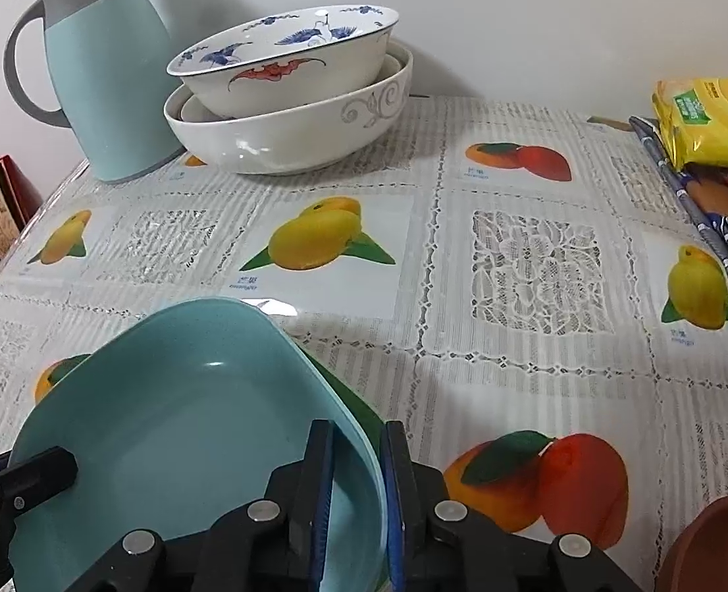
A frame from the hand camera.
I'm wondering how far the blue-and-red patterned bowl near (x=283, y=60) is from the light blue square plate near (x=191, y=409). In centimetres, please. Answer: Straight line: 19.5 centimetres.
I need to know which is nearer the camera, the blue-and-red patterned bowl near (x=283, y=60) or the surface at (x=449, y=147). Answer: The blue-and-red patterned bowl near (x=283, y=60) is nearer the lens.
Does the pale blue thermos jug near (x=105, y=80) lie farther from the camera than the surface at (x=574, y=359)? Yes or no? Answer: Yes
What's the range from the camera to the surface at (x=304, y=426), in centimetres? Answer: Roughly 13.3 centimetres from the viewpoint.
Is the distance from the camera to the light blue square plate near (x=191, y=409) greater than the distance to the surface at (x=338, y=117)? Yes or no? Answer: No
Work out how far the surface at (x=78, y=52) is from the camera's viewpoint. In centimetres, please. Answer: I'd estimate 23.5 centimetres.
